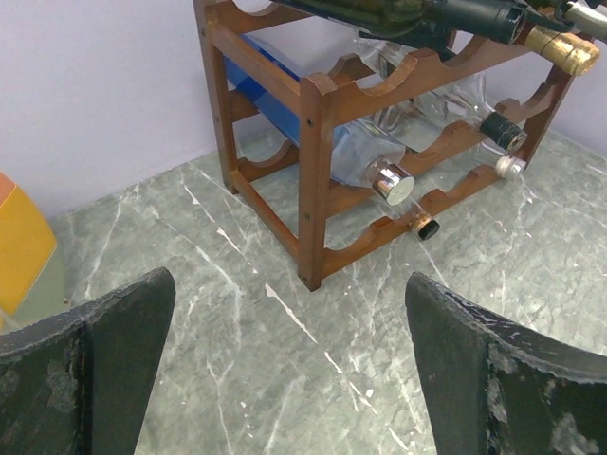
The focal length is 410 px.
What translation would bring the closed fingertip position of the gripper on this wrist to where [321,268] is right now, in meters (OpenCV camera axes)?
(0.027, 0.030, 0.331)

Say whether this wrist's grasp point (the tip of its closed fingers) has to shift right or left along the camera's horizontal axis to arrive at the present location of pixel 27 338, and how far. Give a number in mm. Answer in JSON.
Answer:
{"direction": "left", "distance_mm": 51}

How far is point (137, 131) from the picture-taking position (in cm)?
58.3

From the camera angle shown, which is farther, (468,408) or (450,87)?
(450,87)

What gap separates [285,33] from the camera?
645 mm

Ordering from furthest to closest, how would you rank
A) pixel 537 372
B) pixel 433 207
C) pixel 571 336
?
pixel 433 207 > pixel 571 336 > pixel 537 372

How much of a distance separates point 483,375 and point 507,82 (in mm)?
884

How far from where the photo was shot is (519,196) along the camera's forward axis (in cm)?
61.9

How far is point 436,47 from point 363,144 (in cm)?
11.7

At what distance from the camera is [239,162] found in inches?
23.39

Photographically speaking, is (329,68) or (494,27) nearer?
(494,27)

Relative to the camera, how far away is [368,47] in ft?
1.899

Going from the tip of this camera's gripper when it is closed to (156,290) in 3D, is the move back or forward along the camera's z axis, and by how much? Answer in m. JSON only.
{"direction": "back", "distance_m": 0.019}

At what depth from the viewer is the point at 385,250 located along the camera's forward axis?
54.3cm

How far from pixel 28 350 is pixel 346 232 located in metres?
0.503

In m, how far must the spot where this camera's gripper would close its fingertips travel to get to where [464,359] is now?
0.071

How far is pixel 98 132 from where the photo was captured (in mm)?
551

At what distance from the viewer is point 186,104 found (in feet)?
1.992

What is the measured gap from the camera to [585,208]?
60.4 cm

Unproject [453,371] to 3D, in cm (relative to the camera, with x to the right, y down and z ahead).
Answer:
(3.7, 3.5, 10.0)

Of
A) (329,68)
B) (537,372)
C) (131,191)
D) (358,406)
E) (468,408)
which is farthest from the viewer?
(329,68)

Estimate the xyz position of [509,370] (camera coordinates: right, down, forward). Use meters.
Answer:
(0.037, 0.026, 0.073)

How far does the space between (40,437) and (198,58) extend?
1.909 feet

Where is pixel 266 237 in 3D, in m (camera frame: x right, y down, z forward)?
(-0.051, 0.014, 0.557)

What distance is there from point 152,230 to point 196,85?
8.72 inches

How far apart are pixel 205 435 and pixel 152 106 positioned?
431 mm

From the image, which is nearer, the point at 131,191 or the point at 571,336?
the point at 571,336
